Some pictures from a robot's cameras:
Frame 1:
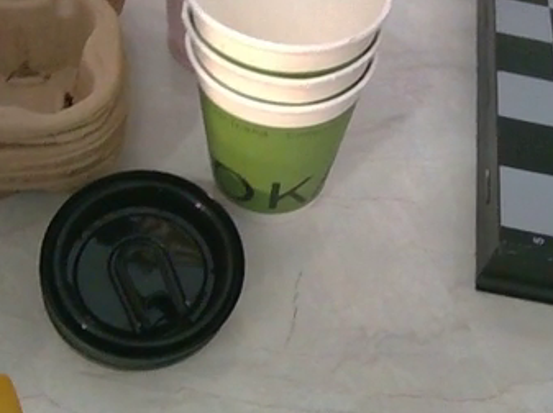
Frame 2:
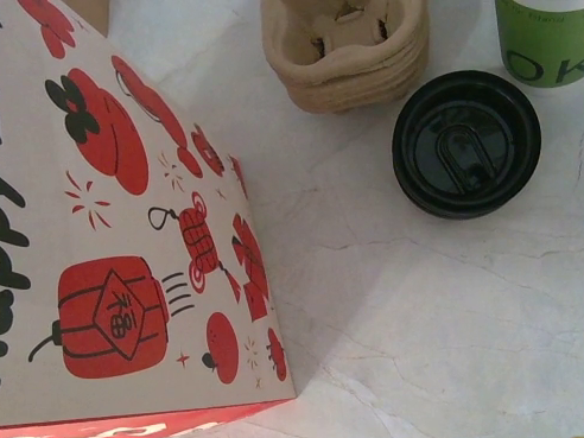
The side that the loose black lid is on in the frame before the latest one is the left.
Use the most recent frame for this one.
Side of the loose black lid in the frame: right.
